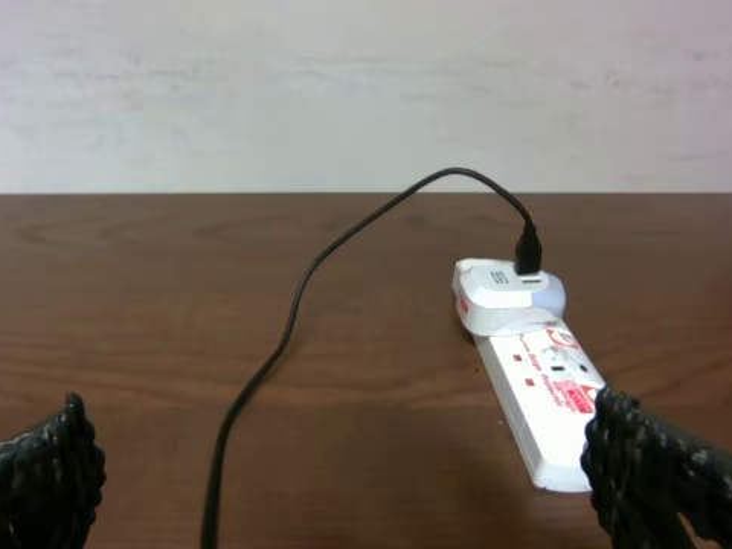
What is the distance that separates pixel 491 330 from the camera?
0.347 m

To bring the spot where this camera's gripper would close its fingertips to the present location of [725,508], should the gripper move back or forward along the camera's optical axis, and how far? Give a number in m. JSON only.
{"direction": "back", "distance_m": 0.028}

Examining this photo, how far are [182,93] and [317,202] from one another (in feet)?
0.644

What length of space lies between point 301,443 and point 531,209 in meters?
0.418

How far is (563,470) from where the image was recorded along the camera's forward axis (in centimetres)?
26.9

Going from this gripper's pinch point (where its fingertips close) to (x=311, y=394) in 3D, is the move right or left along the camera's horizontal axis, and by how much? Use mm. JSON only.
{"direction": "left", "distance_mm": 30}

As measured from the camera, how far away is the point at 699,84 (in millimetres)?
580

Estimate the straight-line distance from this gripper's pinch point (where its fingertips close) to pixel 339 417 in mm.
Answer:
228

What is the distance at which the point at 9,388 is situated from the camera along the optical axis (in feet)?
1.056

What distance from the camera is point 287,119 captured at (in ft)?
1.865

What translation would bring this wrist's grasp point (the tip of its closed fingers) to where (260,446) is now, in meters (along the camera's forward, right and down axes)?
(0.198, -0.057, 0.068)

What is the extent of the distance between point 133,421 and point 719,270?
521 millimetres

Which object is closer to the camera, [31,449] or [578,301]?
[31,449]

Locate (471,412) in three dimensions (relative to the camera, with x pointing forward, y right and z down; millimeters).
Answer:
(323, 67, 89)

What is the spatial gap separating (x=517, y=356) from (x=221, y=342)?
213 millimetres

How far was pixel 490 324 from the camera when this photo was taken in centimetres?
34.5

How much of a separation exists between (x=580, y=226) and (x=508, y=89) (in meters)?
0.174

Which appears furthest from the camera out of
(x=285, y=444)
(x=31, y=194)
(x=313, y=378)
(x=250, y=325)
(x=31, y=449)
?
(x=31, y=194)

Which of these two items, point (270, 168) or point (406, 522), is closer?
point (406, 522)

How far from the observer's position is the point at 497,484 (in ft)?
0.915

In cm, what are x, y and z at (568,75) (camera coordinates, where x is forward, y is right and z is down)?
(56.6, 22.5, -22.3)

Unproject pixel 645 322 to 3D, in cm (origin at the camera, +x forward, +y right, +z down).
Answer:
(41.4, 22.5, 3.9)

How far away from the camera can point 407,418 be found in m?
0.317

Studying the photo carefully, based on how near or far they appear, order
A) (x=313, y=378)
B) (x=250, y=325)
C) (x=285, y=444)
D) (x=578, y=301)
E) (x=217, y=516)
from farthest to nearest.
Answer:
1. (x=578, y=301)
2. (x=250, y=325)
3. (x=313, y=378)
4. (x=285, y=444)
5. (x=217, y=516)

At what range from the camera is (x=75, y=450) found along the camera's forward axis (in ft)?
0.280

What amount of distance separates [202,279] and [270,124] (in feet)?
0.734

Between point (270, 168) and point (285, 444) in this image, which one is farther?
point (270, 168)
